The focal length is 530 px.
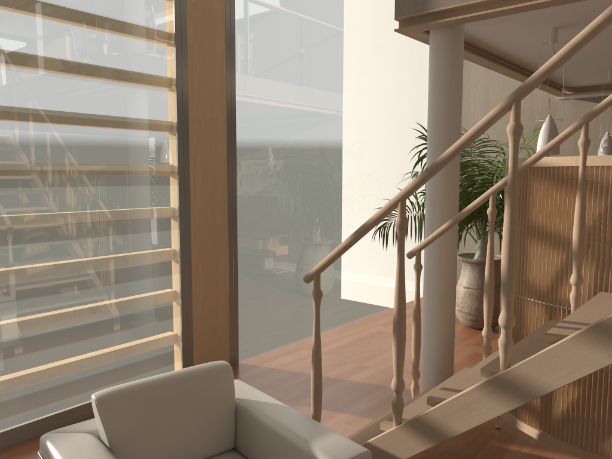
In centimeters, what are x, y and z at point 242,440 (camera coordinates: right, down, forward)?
(-26, 88, 220)

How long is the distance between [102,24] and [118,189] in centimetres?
102

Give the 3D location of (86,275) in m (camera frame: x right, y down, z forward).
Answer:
(-1.37, 0.29, 3.31)

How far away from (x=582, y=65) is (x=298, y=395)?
360cm

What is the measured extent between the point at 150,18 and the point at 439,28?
1.88 meters

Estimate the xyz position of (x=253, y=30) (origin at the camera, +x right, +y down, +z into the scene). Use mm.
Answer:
(-420, -1600, 4256)

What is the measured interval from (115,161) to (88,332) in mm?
1102

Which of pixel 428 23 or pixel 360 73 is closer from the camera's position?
pixel 428 23

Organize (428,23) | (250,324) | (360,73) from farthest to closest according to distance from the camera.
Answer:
(360,73)
(250,324)
(428,23)

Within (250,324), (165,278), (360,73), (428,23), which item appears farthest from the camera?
(360,73)

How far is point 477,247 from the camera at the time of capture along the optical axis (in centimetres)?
535

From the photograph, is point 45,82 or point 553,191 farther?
point 45,82

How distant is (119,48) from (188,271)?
1588mm

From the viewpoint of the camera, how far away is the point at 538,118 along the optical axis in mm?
5960

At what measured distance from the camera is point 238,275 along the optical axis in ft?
14.1

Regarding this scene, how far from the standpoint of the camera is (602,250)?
2.58 metres

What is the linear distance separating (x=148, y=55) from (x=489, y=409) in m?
2.98

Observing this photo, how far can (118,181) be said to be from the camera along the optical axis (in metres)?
3.43

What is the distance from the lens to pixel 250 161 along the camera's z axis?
4328 millimetres

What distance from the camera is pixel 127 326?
3548mm

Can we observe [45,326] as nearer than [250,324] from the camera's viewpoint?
Yes

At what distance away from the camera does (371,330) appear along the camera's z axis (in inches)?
208

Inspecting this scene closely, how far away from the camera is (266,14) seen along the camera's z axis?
436 cm
